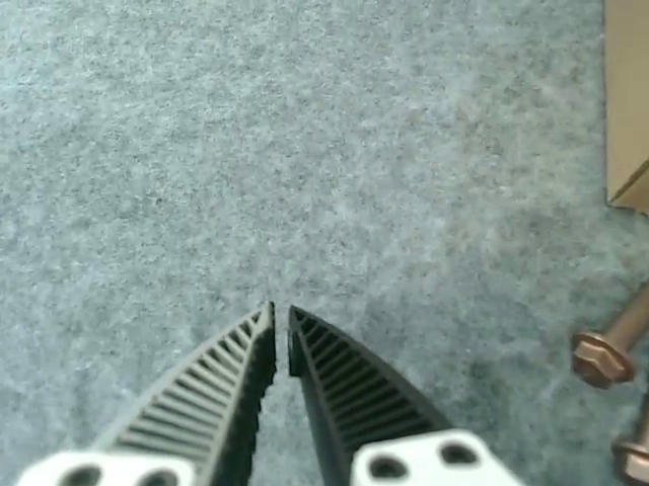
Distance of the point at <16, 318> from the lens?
Looks like 0.171 m.
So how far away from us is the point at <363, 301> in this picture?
Roughly 0.163 m from the viewpoint.
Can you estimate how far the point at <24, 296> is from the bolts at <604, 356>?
0.205 m
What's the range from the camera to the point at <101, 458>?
Approximately 0.071 m.
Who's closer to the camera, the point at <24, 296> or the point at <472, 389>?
The point at <472, 389> is the nearer one.
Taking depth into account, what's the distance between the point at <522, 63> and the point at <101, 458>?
I get 0.202 m.
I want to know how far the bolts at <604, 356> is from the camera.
Approximately 0.145 m.
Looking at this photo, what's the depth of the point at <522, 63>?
Maybe 0.193 m.
